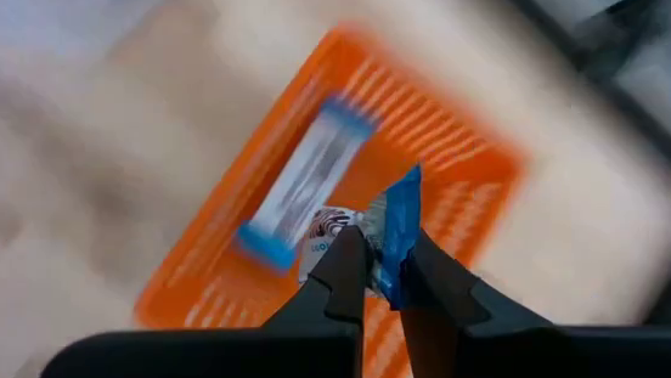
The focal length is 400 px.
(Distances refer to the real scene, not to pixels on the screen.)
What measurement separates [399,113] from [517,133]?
0.092 metres

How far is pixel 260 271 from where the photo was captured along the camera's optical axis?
218 mm

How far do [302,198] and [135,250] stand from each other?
0.091 m

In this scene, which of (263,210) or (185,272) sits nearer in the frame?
(185,272)

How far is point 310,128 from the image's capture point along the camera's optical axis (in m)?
0.213

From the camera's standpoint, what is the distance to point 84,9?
0.211m

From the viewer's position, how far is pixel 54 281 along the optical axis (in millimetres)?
207

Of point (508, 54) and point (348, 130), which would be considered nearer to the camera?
point (348, 130)

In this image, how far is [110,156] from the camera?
212 mm

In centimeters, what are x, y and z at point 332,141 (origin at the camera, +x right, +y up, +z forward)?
(-0.1, 2.6, 21.4)

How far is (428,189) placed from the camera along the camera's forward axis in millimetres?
234

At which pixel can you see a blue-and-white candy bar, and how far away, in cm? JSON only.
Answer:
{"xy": [399, 225], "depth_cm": 8.4}

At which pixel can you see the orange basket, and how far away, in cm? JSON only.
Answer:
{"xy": [456, 175], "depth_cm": 22.0}

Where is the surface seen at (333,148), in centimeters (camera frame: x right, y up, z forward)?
(-0.1, 2.2, 21.4)

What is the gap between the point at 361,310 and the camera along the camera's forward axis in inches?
2.54

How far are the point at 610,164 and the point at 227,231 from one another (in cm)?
24.6

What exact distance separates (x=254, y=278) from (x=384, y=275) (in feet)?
0.483

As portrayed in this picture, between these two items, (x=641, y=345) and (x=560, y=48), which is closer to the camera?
(x=641, y=345)

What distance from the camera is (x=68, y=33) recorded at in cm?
21.0
